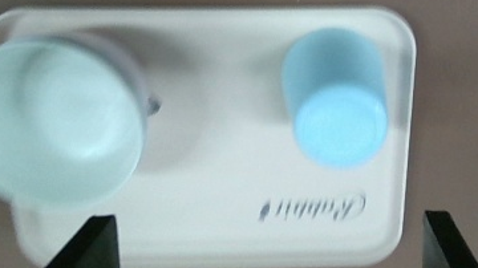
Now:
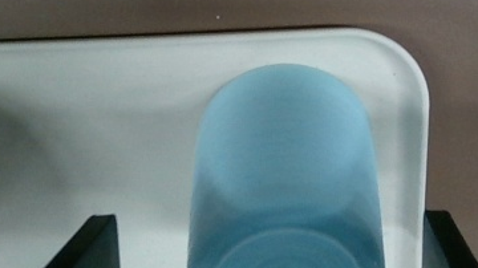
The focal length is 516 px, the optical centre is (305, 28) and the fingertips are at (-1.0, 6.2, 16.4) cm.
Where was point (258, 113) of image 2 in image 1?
[323, 50]
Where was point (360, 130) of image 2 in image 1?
[376, 62]
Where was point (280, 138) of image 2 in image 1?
[338, 61]
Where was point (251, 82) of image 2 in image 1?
[316, 36]
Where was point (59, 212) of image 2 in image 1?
[201, 107]
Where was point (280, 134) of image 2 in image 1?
[337, 59]
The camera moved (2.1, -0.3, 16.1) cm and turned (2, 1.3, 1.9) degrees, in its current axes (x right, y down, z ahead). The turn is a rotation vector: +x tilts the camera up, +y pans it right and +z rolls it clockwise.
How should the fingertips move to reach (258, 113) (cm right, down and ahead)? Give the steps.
Match in image 1: (323, 50)
Lens distortion: small
With the camera's turn undone = (323, 50) rotated by (-2, -1.3, -1.9) degrees = (312, 68)
Shift in x = 312 − 258 = 54 px
Pixels from centre = 312 − 305 = 7 px
Depth = (focal length × move right − pixels from centre × move ahead) / shift = (516 × 2.1 − 7 × 16.1) / 54 = (1083.6 − 112.7) / 54 = 970.9 / 54 = 18.0 cm
Right of the camera = (x − centre x) × depth / focal length = (258 − 305) × 18.0 / 516 = -1.6 cm
Down from the camera = (y − centre y) × depth / focal length = (113 − 28) × 18.0 / 516 = 3.0 cm
From the fingertips = (right, down, depth) − fingertips = (-1.6, 3.0, 18.0) − (-1.0, 6.2, 16.4) = (-0.6, -3.2, 1.6) cm
Between the fingers? no
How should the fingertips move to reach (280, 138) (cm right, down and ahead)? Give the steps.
Match in image 1: (338, 61)
Lens distortion: small
With the camera's turn undone = (338, 61) rotated by (-2, -1.3, -1.9) degrees = (328, 78)
Shift in y = 78 − 138 = -60 px
Pixels from centre = 78 − 28 = 50 px
Depth = (focal length × move down − pixels from centre × move ahead) / shift = (516 × (-0.3) − 50 × 16.1) / (-60) = (-154.8 − 805) / (-60) = -959.8 / (-60) = 16.0 cm
Right of the camera = (x − centre x) × depth / focal length = (280 − 305) × 16.0 / 516 = -0.8 cm
Down from the camera = (y − centre y) × depth / focal length = (138 − 28) × 16.0 / 516 = 3.4 cm
From the fingertips = (right, down, depth) − fingertips = (-0.8, 3.4, 16.0) − (-1.0, 6.2, 16.4) = (0.2, -2.8, -0.4) cm
Between the fingers? no
